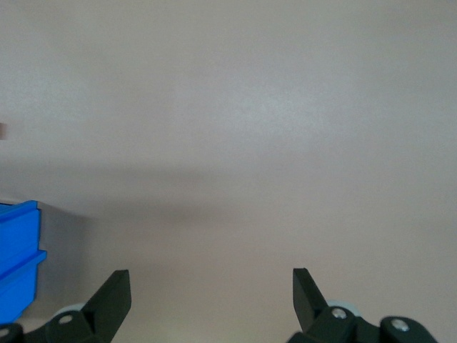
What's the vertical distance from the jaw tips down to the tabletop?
457 mm
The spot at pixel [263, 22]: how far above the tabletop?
0 mm
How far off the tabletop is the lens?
612 mm
